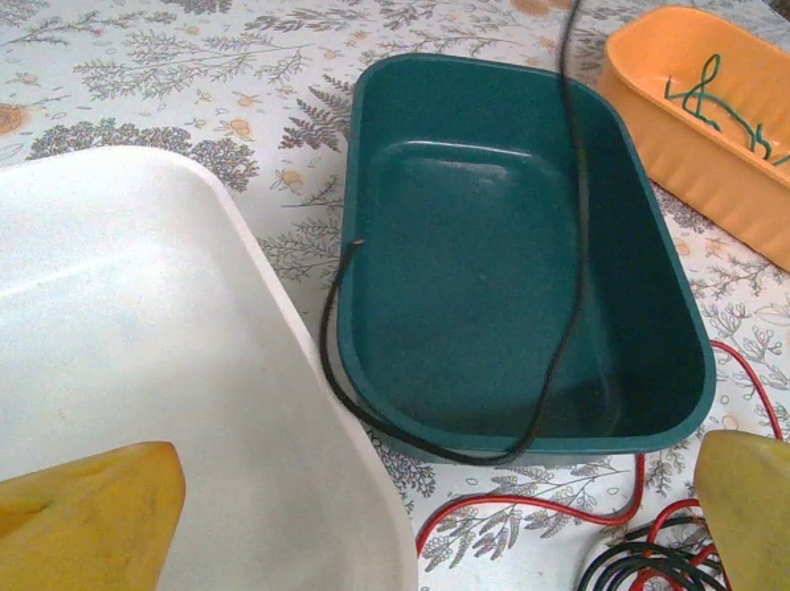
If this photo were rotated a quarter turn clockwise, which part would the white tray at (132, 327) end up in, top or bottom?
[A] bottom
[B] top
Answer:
[B] top
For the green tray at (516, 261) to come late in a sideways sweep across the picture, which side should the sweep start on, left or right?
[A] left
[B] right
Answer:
[A] left
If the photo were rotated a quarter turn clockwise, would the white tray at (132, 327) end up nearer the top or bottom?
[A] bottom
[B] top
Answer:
[B] top
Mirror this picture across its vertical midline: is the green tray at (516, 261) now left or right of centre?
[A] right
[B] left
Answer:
[B] left
